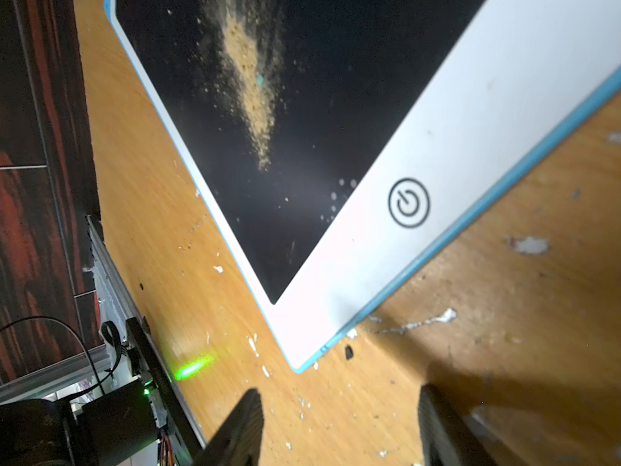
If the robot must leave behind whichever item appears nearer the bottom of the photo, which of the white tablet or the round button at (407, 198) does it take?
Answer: the white tablet
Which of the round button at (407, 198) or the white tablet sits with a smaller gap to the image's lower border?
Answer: the round button
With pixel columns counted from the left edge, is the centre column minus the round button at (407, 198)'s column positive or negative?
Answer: negative
